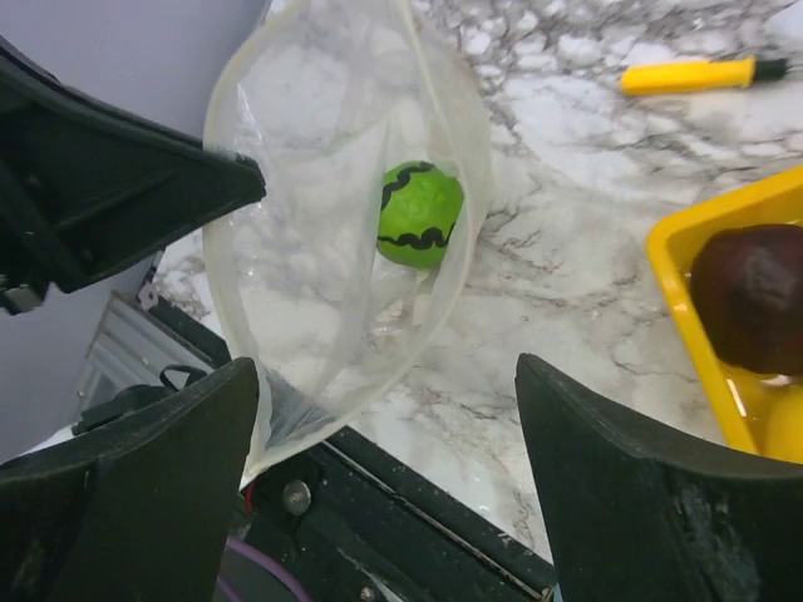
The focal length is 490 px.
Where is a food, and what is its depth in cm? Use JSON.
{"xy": [748, 269], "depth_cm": 25.6}
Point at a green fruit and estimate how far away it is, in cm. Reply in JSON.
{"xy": [422, 200], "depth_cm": 35.0}
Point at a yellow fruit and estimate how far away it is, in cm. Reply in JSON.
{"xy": [782, 423], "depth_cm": 26.3}
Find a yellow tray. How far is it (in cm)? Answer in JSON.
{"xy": [690, 226], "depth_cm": 28.0}
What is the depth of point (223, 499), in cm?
12.0
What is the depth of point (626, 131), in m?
0.366
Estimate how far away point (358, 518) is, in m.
0.418
